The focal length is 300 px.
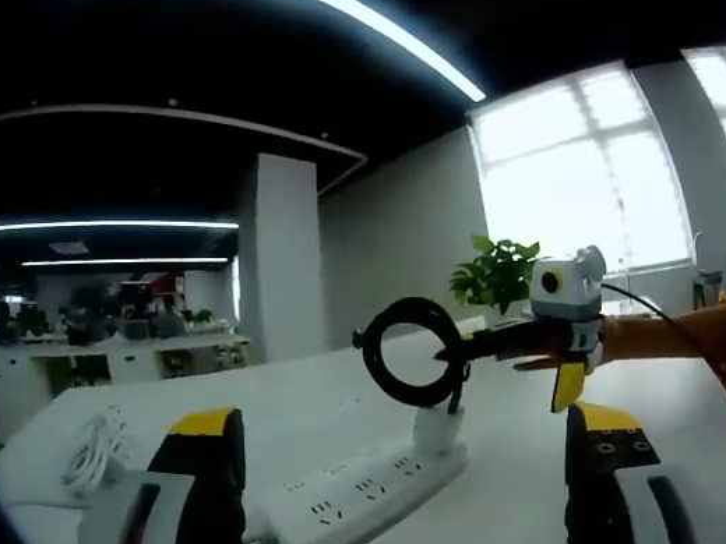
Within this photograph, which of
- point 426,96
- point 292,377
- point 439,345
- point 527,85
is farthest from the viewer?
point 426,96

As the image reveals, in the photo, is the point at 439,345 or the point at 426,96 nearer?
the point at 439,345

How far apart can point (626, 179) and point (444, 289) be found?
1929 millimetres

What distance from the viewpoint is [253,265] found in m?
2.69

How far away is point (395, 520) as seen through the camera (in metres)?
0.17

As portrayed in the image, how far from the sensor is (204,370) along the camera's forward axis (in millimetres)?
3506

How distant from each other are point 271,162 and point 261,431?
2.93 meters

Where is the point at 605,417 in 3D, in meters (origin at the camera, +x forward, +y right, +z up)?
(0.069, 0.084, -0.053)

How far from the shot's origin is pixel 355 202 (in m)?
3.78

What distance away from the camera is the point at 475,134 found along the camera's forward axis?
8.074 ft

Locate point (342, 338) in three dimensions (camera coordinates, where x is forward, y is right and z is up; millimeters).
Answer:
(3929, -282, -891)

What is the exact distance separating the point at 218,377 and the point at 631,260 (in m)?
2.50

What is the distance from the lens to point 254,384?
0.68 meters

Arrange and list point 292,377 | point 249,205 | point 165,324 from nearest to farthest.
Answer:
point 292,377 → point 249,205 → point 165,324

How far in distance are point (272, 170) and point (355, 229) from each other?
133.9cm

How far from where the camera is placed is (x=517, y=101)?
209.7 cm

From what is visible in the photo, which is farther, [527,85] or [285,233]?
[285,233]

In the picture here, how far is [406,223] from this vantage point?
3110 millimetres

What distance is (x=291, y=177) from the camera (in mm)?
2970

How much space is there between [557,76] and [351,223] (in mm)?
2971

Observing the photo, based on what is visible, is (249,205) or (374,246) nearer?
(249,205)

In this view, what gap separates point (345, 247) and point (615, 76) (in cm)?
365.6

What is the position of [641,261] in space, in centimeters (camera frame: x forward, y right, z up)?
(141.5, 197.5, 8.4)
